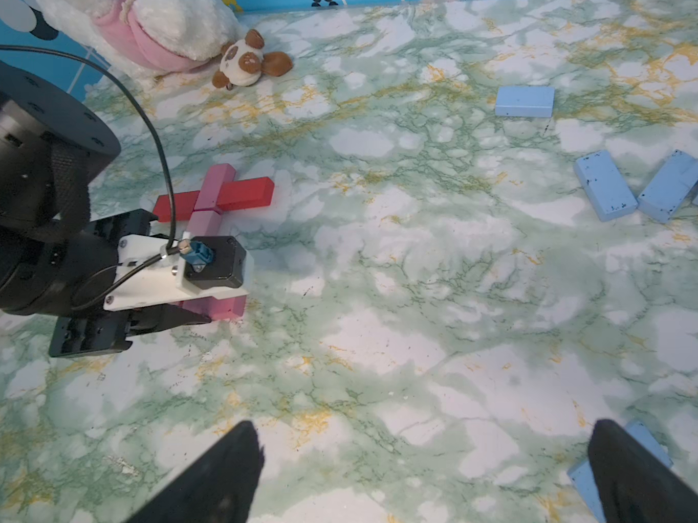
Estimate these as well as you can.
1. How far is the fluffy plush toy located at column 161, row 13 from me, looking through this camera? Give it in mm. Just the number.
476
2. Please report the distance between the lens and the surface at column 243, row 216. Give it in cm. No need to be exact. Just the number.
43
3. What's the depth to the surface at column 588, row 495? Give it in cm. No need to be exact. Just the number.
21
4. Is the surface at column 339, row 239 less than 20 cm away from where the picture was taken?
No.
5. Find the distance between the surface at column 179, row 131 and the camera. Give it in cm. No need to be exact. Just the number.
54
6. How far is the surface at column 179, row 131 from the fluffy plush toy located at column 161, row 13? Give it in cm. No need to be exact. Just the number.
14
